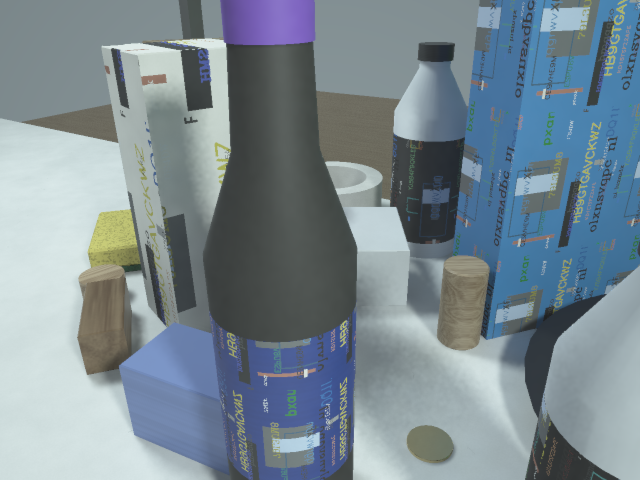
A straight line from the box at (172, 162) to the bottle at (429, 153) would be 8.9 in long.
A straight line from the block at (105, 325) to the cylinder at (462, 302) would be 9.3 in long.
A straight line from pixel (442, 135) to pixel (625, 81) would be 5.8 in long.
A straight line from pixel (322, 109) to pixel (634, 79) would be 182.1 in long.
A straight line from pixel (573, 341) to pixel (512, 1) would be 8.6 in long.
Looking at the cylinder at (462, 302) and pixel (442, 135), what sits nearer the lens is the cylinder at (462, 302).
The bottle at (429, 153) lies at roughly 17.7 in from the camera.
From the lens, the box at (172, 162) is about 12.7 in away.
